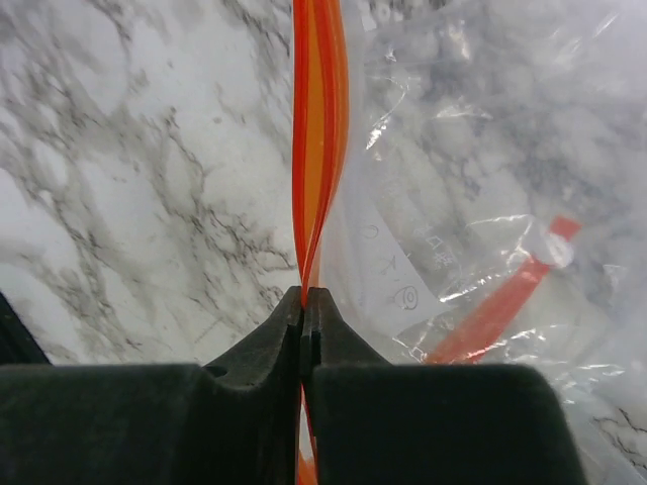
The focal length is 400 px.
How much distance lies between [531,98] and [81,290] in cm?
36.0

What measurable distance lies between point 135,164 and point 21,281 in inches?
5.77

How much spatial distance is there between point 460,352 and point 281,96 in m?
0.21

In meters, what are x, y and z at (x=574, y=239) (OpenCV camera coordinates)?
(0.160, -0.003, 0.252)

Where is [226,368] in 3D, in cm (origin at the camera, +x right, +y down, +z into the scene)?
(-1.9, 2.4, 7.6)

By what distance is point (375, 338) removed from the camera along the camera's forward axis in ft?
0.92

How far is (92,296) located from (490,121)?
0.33m

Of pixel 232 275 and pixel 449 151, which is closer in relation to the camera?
pixel 449 151

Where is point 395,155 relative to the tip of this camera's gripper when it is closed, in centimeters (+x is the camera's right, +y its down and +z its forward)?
(5.4, -7.8, 11.8)

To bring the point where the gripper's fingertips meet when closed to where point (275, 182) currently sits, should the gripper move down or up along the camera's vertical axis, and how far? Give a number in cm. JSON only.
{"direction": "up", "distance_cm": 6.2}

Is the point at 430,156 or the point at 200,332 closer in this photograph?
the point at 430,156

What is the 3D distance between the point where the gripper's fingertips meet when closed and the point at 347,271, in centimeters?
13.2

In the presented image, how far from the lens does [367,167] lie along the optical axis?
27.1cm

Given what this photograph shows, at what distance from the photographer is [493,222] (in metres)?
0.26

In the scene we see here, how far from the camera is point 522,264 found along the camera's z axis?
10.21 inches

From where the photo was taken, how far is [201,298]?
302 millimetres

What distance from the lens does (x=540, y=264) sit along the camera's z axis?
0.26 m

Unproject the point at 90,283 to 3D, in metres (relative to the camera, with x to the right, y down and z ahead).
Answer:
(-0.189, 0.031, 0.318)

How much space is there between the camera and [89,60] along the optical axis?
0.30 meters

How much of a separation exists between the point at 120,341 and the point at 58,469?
32.9cm

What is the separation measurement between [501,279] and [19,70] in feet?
1.30

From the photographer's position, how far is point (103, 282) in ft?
1.04

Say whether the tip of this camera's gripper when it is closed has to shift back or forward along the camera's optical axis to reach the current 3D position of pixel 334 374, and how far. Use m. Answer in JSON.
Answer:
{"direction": "back", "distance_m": 0.115}

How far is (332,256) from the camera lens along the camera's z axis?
0.28 meters
